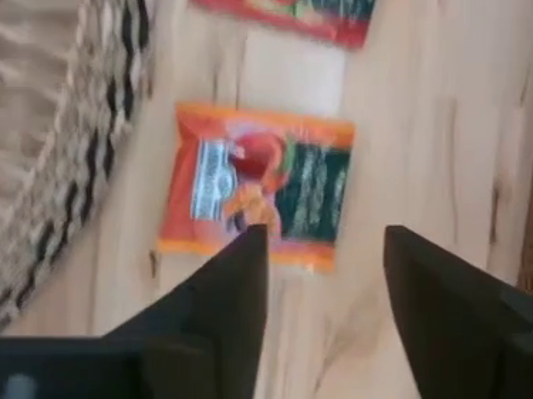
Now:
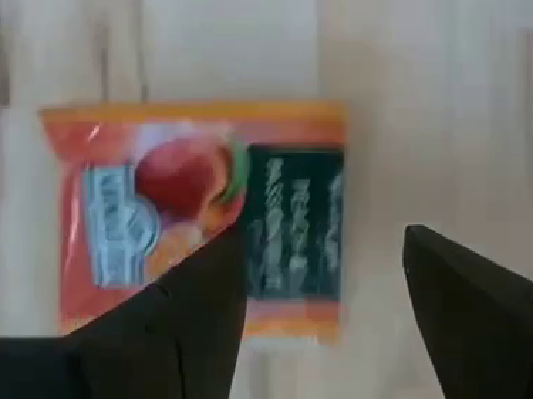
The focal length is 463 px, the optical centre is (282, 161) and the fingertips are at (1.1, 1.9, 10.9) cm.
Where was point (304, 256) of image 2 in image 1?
[318, 215]
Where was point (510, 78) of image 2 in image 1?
[443, 124]
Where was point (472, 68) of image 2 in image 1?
[424, 116]
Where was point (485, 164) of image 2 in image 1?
[425, 171]
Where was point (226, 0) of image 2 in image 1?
[294, 58]
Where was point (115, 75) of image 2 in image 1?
[222, 91]
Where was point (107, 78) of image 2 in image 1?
[216, 92]
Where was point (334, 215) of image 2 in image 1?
[339, 190]
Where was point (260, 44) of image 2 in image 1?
[309, 85]
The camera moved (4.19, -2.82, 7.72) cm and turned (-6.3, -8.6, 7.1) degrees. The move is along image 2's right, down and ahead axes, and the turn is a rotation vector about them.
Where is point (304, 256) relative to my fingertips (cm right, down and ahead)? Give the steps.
In image 1: (318, 215)
Lens distortion: small
Corrected for the turn = (318, 215) rotated by (6.3, 8.6, -7.1) degrees = (392, 155)
Disparity in y = 155 - 256 = -101 px
Pixels from centre = 155 - 161 = -6 px
Depth = (focal length × move down - pixels from centre × move ahead) / disparity = (463 × (-2.82) - (-6) × 7.72) / (-101) = (-1305.66 - (-46.32)) / (-101) = -1259.34 / (-101) = 12.5 cm
Right of the camera = (x - centre x) × depth / focal length = (304 - 282) × 12.5 / 463 = 0.6 cm
Down from the camera = (y - centre y) × depth / focal length = (256 - 161) × 12.5 / 463 = 2.6 cm
Offset = (right, down, depth) - fingertips = (0.6, 2.6, 12.5) - (1.1, 1.9, 10.9) = (-0.5, 0.7, 1.6) cm
Would the fingertips close on that exact spot? maybe
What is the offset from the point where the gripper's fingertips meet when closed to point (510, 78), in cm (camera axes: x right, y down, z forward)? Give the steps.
In image 1: (443, 124)
Lens distortion: small
Corrected for the turn = (443, 124) rotated by (6.3, 8.6, -7.1) degrees = (520, 42)
Disparity in y = 42 - 78 = -36 px
Pixels from centre = 42 - 161 = -119 px
Depth = (focal length × move down - pixels from centre × move ahead) / disparity = (463 × (-2.82) - (-119) × 7.72) / (-36) = (-1305.66 - (-918.68)) / (-36) = -386.98 / (-36) = 10.7 cm
Right of the camera = (x - centre x) × depth / focal length = (510 - 282) × 10.7 / 463 = 5.3 cm
Down from the camera = (y - centre y) × depth / focal length = (78 - 161) × 10.7 / 463 = -1.9 cm
Offset = (right, down, depth) - fingertips = (5.3, -1.9, 10.7) - (1.1, 1.9, 10.9) = (4.2, -3.8, -0.2) cm
Would the fingertips close on that exact spot? no
